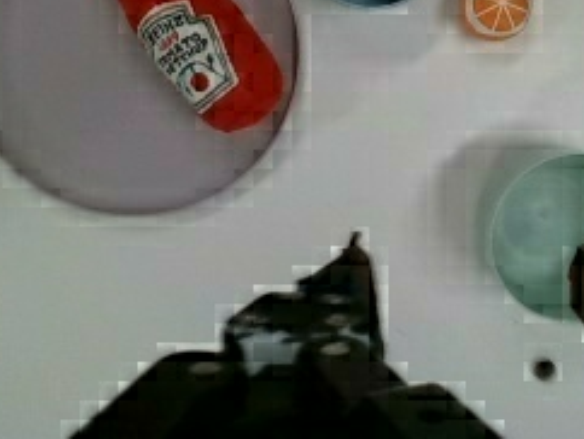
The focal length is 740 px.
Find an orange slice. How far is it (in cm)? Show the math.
Position in the image: (498, 1)
Edge pixels: (462, 1), (529, 1)
Apparent size = 529 - 462 = 67 px
Actual size ~ 5.1 cm
Distance = focal length * actual size / apparent size = 740 * 5.1 / 67 = 56.3 cm
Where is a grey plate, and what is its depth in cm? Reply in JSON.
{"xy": [37, 88], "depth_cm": 57.0}
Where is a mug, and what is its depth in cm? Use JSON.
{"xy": [575, 227], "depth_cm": 57.1}
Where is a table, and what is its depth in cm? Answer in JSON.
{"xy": [109, 268], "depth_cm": 57.7}
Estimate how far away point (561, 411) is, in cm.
57.3
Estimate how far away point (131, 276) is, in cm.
57.7
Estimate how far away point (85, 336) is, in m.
0.58
